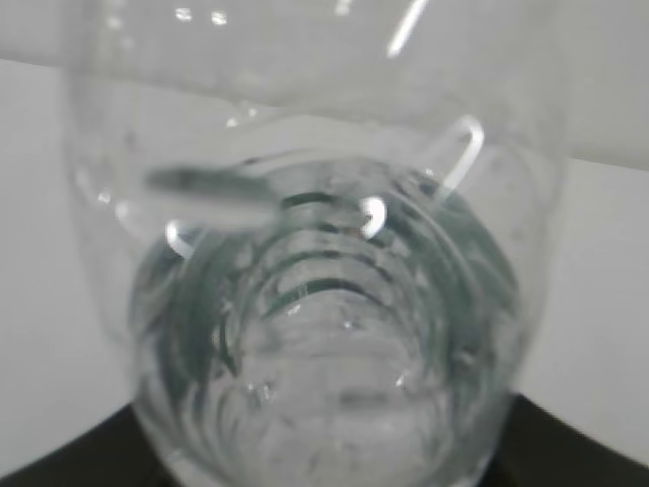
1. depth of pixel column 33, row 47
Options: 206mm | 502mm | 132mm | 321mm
502mm
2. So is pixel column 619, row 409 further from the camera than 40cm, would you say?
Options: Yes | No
No
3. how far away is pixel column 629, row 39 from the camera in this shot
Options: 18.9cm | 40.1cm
40.1cm
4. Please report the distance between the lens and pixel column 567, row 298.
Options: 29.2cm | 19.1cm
29.2cm
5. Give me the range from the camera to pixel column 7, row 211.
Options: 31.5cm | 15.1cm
31.5cm
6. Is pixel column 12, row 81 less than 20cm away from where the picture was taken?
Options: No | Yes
No
